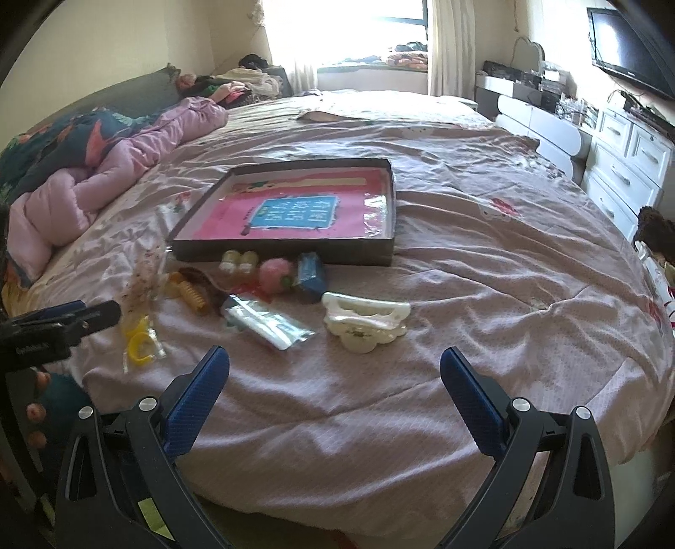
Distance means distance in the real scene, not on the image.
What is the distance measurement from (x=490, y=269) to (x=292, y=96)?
278.5 cm

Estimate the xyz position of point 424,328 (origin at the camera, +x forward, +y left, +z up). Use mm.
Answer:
(211, -78, -44)

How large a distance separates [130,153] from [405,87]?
2673 millimetres

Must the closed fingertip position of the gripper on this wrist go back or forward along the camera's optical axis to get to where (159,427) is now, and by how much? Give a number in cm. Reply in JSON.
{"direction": "back", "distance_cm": 7.2}

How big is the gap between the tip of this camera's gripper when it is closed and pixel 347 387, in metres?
0.072

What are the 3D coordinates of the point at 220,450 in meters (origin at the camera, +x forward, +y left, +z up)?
(0.153, 0.088, -0.133)

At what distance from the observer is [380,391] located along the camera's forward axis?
0.177 metres

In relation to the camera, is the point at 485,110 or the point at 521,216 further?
the point at 485,110

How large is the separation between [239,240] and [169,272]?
4.77 inches

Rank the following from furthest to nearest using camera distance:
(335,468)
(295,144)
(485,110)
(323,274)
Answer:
1. (485,110)
2. (295,144)
3. (323,274)
4. (335,468)

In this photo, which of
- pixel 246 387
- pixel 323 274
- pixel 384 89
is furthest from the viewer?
pixel 384 89

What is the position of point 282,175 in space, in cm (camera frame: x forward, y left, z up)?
(45.0, 9.6, 18.9)

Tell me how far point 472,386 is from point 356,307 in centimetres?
14.3

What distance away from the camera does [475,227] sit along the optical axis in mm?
310

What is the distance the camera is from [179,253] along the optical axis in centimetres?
31.1

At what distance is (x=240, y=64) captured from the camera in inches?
76.05

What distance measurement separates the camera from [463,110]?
3.226 feet

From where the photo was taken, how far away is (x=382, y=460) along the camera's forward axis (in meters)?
0.141

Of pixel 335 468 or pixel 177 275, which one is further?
pixel 177 275

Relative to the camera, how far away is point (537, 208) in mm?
326

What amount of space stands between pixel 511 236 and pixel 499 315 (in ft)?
0.507

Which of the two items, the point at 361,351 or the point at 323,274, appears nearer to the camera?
the point at 361,351

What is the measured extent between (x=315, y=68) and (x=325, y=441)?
3.031 meters

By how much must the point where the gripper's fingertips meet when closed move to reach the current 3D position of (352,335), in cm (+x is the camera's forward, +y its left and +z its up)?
(7.8, -1.4, -1.0)

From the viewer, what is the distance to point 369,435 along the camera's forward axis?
0.153 meters

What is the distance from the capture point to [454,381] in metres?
0.094

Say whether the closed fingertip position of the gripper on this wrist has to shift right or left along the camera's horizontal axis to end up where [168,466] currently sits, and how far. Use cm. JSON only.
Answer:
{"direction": "left", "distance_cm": 4.2}
